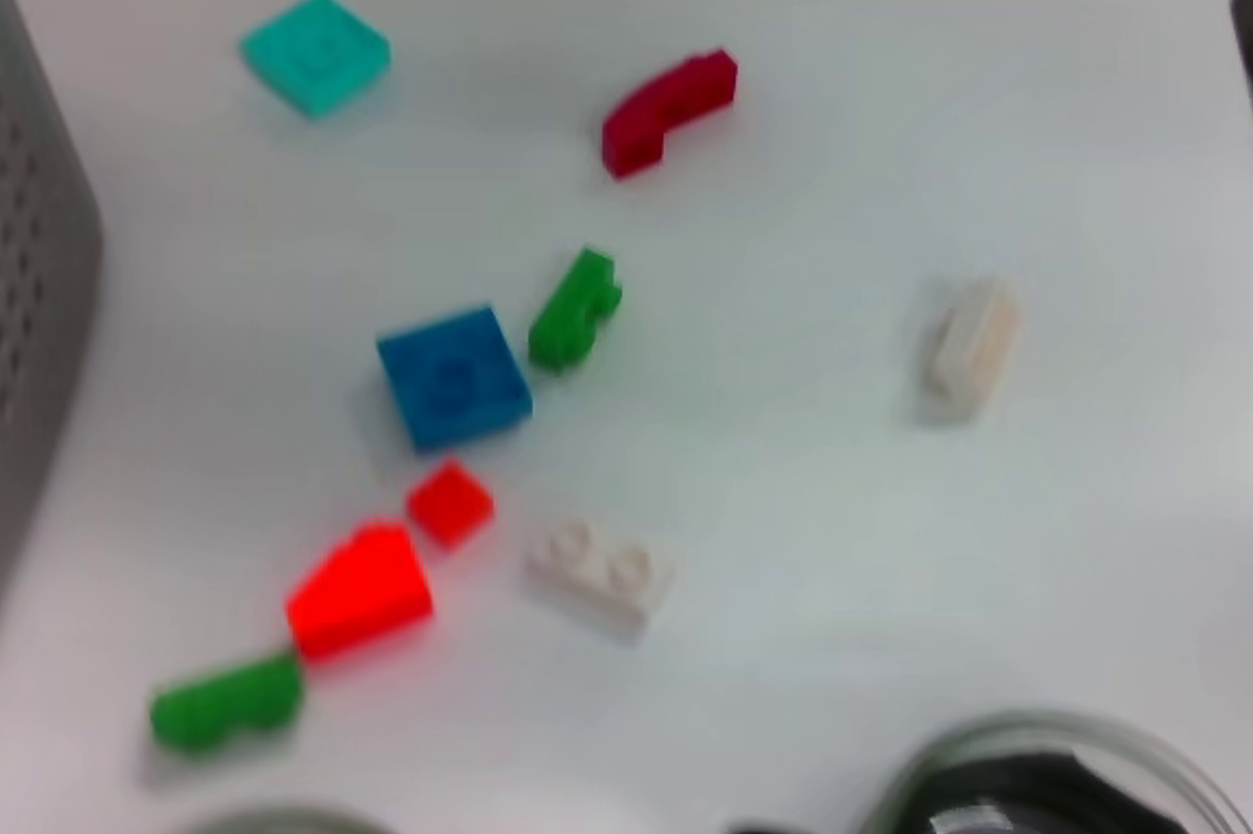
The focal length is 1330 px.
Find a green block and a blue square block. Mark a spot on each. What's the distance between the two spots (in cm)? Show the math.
Green block: pixel (583, 302), depth ≈ 34.5 cm
Blue square block: pixel (457, 380), depth ≈ 33.7 cm
Offset across the image ≈ 3.8 cm
Depth offset = 34.5 - 33.7 = 0.8 cm
Straight-line distance = √(offset across the image² + depth offset²) = √(3.8² + 0.8²) = 3.9 cm
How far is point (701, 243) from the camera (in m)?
0.37
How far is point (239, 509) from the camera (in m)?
0.33
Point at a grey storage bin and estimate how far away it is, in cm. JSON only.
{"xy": [12, 228], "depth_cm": 29.7}
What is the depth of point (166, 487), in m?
0.33
